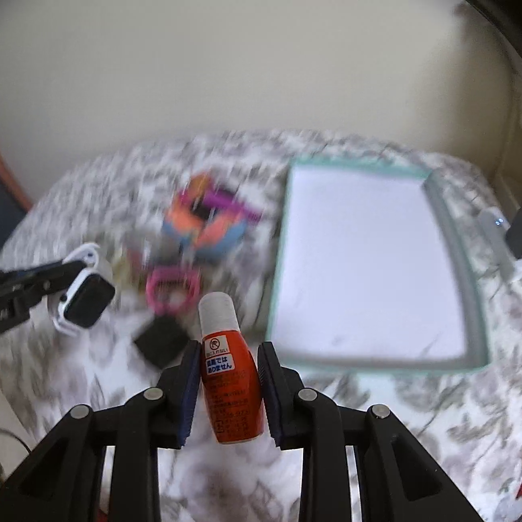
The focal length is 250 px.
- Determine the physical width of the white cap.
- 0.7 inches
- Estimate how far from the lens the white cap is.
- 4.9 inches
